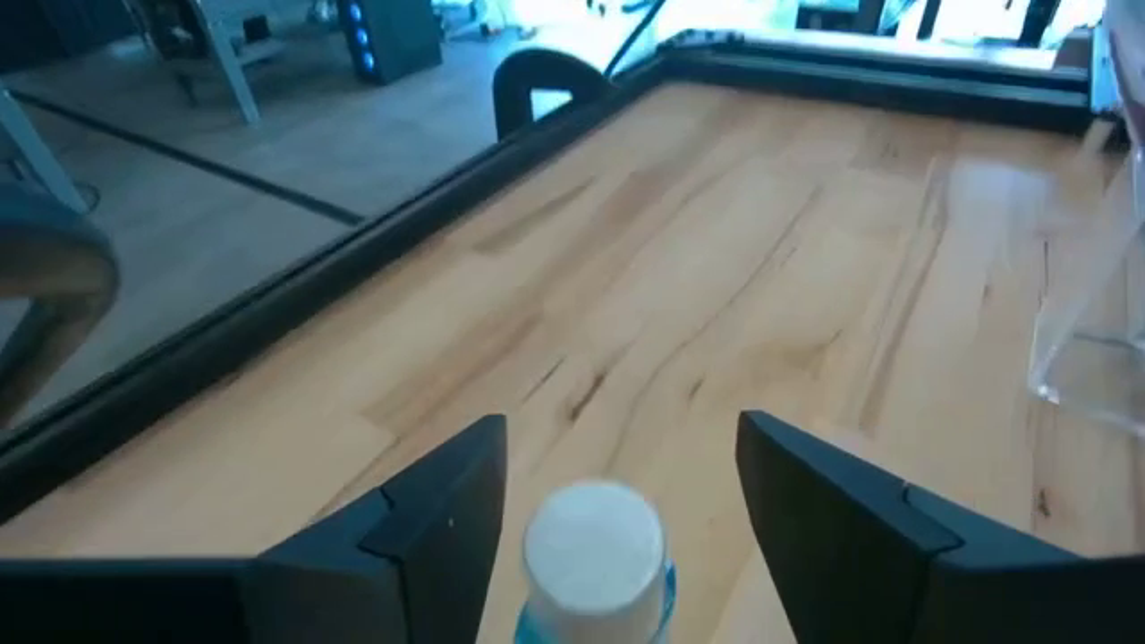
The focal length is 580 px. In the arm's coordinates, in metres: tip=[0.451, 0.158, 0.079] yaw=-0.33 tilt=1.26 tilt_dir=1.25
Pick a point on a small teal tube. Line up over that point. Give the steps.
Small teal tube: at (600, 555)
Where the gripper would land: (631, 637)
Offset right in the picture: about -0.006 m
Offset up in the picture: about -0.028 m (measured in the arm's xy plane; from this camera angle, the point appears above the landing spot)
Picture right, in the arm's axes = (cos(yaw), sin(yaw)) = (cos(-0.33), sin(-0.33)) = (0.946, -0.324)
Picture up, in the arm's axes = (-sin(yaw), cos(yaw)) = (0.324, 0.946)
Move = offset right * picture right + offset up * picture up = -0.006 * (0.946, -0.324) + (-0.028) * (0.324, 0.946) = (-0.015, -0.025) m
New position = tip + move = (0.451, 0.158) + (-0.015, -0.025) = (0.436, 0.133) m
Length of the move = sqrt((-0.015)^2 + (-0.025)^2) = 0.029 m
Lined up to begin with (within 0.02 m)? 0.029 >= 0.02, so no
